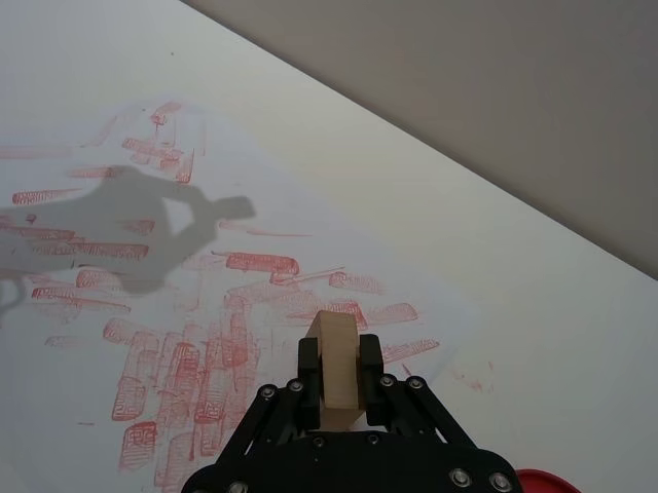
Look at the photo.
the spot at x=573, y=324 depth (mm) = 263
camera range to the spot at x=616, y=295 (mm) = 285
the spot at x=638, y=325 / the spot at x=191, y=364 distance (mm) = 287
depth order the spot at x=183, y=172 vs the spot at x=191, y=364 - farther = spot at x=183, y=172
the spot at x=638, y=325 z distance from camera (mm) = 271
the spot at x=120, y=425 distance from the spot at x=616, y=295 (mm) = 318
